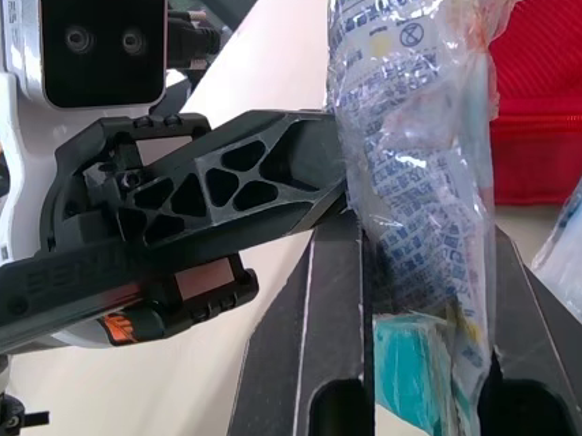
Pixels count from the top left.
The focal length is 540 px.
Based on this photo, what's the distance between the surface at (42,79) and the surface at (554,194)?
around 7.9 in
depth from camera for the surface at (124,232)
around 5.5 in
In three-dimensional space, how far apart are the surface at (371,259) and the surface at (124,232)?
around 3.2 in
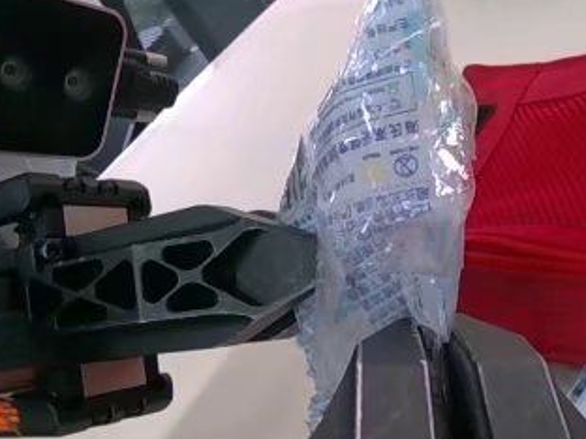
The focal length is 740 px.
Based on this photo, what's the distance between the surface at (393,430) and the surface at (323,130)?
around 2.6 in
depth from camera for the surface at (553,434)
around 2.6 in
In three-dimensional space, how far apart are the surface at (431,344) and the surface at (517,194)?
around 9.3 in
